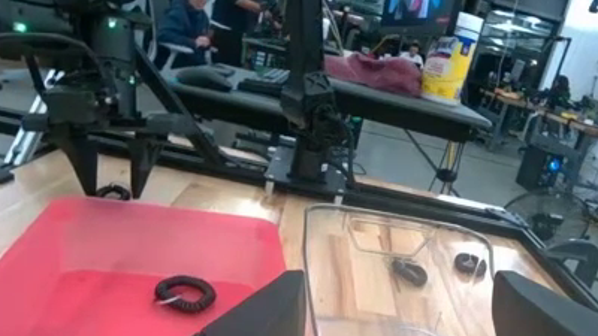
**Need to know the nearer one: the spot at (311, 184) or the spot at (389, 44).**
the spot at (311, 184)

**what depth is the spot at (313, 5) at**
about 68.1 cm

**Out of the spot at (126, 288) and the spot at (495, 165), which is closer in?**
the spot at (126, 288)

